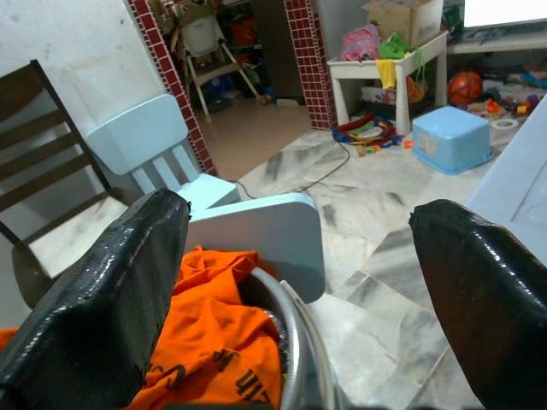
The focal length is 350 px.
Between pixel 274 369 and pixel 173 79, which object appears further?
pixel 173 79

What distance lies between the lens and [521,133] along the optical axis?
0.894 feet

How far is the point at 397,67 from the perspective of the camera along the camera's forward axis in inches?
64.60

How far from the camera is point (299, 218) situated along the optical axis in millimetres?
488

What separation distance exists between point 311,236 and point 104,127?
3.352 ft

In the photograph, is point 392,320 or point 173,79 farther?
point 173,79

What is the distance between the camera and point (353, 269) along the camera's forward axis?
1181 mm

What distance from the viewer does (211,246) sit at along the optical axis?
512 millimetres

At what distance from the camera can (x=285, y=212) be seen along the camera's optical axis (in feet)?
1.59

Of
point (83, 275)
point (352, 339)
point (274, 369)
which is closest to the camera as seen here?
point (83, 275)

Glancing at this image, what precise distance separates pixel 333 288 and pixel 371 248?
0.696 feet

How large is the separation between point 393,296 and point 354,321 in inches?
5.74

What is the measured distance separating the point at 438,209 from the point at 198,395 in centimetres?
26.7

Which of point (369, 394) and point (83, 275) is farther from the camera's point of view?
point (369, 394)

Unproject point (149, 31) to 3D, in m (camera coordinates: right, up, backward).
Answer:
(-0.453, 0.629, -1.258)

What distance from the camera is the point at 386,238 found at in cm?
125.5

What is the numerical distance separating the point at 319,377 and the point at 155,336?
35.0cm

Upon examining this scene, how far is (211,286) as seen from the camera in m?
0.41

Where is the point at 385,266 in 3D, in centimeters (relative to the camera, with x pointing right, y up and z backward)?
(37.5, -21.2, -115.6)

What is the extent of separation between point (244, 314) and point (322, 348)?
4.32 inches

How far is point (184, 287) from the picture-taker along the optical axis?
434 mm

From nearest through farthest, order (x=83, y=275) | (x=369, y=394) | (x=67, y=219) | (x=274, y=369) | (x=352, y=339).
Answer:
(x=83, y=275) → (x=274, y=369) → (x=369, y=394) → (x=352, y=339) → (x=67, y=219)

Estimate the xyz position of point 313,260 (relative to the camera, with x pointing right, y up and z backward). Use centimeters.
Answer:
(5.9, -8.6, -51.7)
